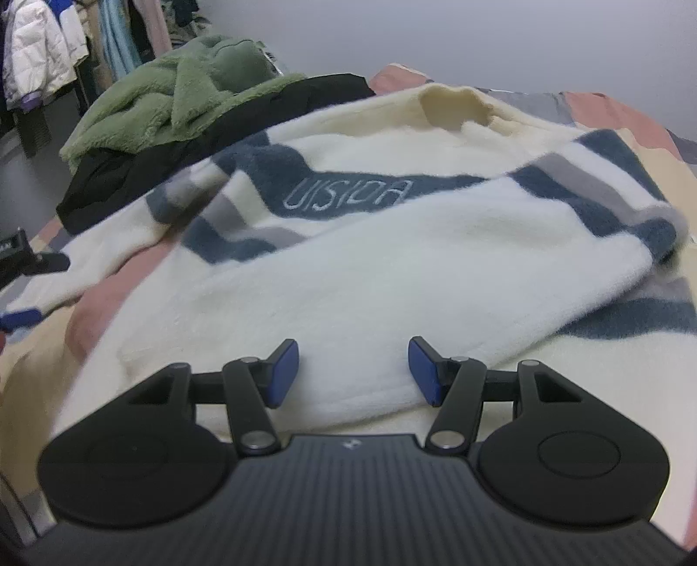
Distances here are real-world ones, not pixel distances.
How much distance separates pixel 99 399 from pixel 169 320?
8.9 centimetres

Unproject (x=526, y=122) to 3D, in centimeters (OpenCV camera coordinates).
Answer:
(24.6, -20.8, 38.4)

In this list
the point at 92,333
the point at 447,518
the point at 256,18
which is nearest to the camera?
the point at 447,518

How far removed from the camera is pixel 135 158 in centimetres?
48.9

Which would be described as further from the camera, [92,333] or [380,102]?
[380,102]

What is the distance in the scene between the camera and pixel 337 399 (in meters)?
0.17

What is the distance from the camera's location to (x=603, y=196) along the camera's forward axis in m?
0.21

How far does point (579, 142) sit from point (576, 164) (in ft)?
0.15

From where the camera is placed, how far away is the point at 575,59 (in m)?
1.07

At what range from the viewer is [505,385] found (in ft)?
0.28

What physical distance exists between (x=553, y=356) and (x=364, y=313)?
120 mm

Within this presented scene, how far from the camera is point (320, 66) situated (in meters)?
1.69

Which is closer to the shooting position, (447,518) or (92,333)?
(447,518)

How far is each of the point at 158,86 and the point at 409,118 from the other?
1.745 feet

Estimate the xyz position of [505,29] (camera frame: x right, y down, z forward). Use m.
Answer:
(0.743, -1.176, 1.148)

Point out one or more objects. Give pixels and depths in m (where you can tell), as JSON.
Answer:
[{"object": "rack", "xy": [65, 44]}, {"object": "black garment", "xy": [208, 131], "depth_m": 0.530}, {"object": "green fleece garment", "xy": [174, 87], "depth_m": 0.536}, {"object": "large cream fleece sweater", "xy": [348, 271], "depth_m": 0.237}]

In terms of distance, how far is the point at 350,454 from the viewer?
5.2cm

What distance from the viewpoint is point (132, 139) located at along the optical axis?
1.592 feet
